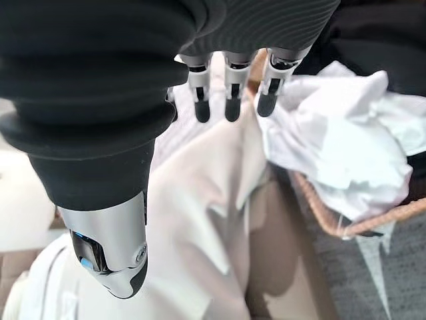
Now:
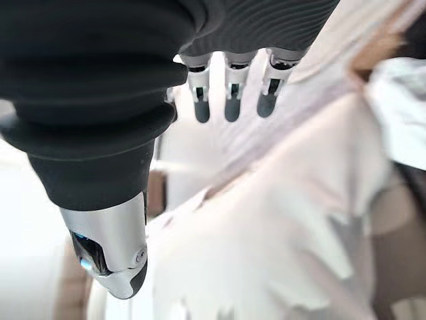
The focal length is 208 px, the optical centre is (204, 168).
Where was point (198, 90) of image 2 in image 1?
on the gripper
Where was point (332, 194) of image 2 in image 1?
[216, 190]
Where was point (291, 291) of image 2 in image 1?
[171, 287]
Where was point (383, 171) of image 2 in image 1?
[260, 169]
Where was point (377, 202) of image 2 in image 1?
[255, 197]
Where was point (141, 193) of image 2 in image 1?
on the gripper
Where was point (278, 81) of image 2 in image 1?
on the gripper
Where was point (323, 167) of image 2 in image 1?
[212, 166]
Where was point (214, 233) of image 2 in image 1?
hidden
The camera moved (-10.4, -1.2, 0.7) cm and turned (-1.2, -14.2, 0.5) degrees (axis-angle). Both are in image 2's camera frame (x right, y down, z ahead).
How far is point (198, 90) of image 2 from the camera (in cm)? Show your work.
Match in image 1: it moves with the camera, so can't triangulate
Depth by eye ≈ 15.2 cm
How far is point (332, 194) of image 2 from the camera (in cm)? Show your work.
Match in image 1: (216, 190)
Lens distortion: small
Without the rotation = (216, 190) rotated by (1.2, 14.2, -0.5) degrees = (270, 186)
Shift in x = 270 - 332 = -62 px
Pixels from centre = 270 - 204 = 66 px
Depth = (focal length * move right - pixels from centre * move ahead) / shift = (208 * (-10.4) - 66 * 0.7) / (-62) = (-2163.2 - 46.2) / (-62) = -2209.4 / (-62) = 35.6 cm
